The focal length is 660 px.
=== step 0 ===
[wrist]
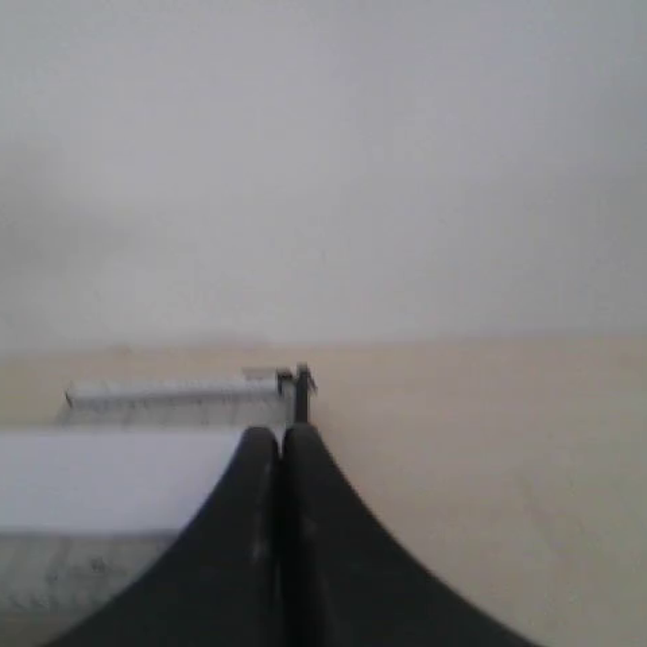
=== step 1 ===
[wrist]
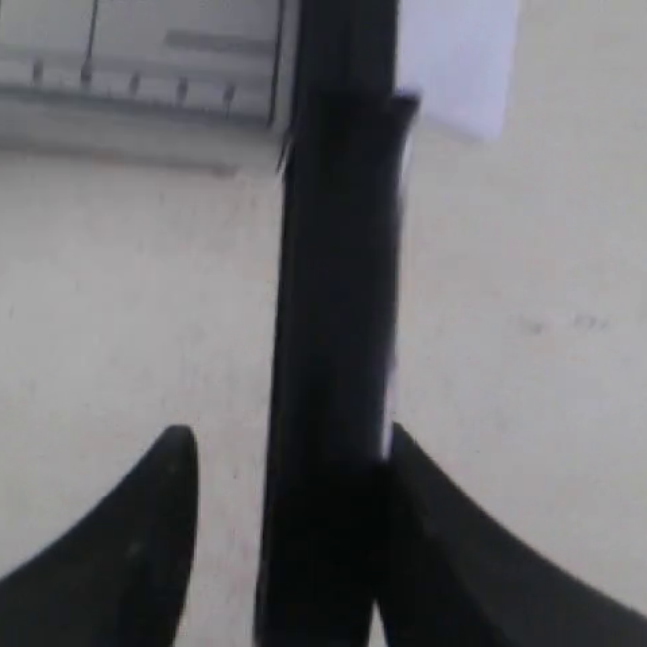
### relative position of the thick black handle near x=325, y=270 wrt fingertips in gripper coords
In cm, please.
0.6 right, 4.4 up, 1.8 back

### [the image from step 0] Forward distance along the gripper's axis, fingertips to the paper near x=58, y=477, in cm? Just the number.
25.7

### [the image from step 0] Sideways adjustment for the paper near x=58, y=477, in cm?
13.9 left

